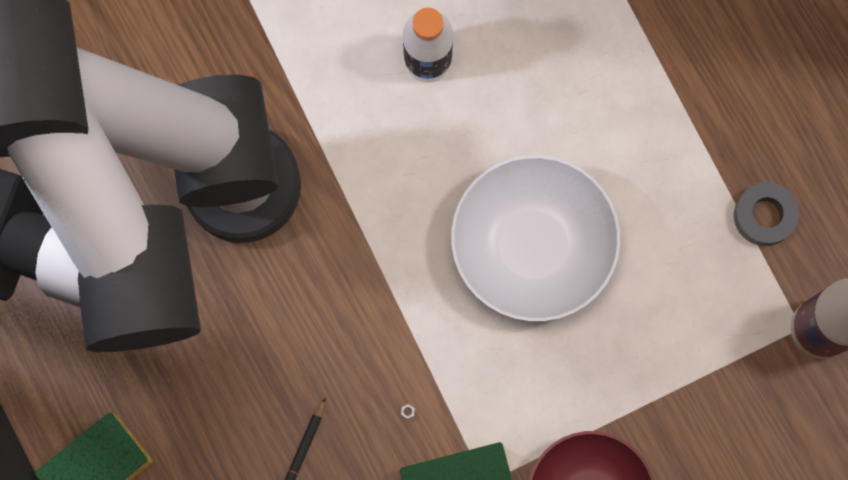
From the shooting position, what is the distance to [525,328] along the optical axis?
164.7cm

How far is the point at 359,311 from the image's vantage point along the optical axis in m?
1.651

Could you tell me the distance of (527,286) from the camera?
165.0 cm

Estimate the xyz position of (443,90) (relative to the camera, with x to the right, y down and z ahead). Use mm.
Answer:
(20, -156, 1694)

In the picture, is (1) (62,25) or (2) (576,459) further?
(2) (576,459)

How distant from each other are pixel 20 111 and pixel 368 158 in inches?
22.49

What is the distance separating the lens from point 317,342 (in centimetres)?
164.6

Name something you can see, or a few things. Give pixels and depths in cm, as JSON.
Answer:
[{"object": "bottle", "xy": [428, 45], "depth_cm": 159.7}, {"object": "sponge", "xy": [98, 455], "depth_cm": 159.2}]

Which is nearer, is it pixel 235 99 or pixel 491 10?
pixel 235 99

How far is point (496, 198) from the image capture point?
1.658 metres

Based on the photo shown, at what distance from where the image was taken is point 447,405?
1.633 metres

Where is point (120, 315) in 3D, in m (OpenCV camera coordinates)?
(-0.234, 0.058, 1.248)

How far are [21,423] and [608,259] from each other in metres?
0.613

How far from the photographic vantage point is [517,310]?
1.621 metres

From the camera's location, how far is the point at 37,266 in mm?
1291

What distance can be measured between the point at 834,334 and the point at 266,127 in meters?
0.563

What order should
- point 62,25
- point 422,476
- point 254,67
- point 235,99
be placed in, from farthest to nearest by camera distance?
point 254,67 > point 422,476 > point 235,99 > point 62,25

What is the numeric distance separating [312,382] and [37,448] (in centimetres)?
28.3
